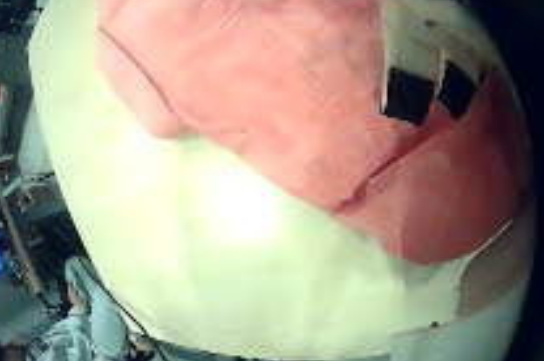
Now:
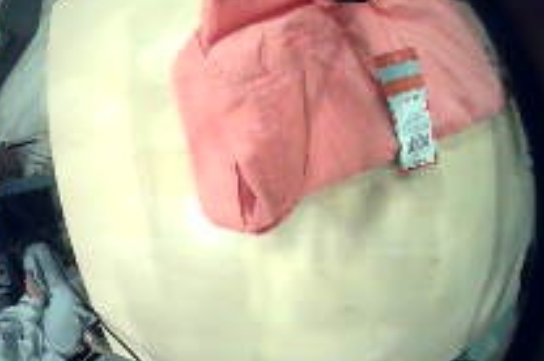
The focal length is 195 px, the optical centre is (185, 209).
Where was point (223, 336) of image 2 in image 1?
[198, 277]
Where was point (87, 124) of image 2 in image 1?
[62, 120]
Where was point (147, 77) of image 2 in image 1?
[85, 67]
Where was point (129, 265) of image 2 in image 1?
[111, 225]
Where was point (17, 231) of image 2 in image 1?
[62, 255]
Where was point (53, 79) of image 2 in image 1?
[39, 101]
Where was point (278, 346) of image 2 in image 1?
[257, 279]
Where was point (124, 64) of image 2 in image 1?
[72, 67]
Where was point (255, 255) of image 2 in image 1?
[185, 167]
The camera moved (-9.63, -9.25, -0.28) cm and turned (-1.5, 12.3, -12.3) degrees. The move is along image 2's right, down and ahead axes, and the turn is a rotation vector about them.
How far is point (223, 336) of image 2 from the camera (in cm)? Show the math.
Same point in image 1: (198, 277)
Lens distortion: too large to triangulate
Depth ≈ 22.0 cm
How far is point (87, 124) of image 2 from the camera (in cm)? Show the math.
Same point in image 1: (62, 120)
Lens distortion: too large to triangulate
Depth ≈ 23.7 cm
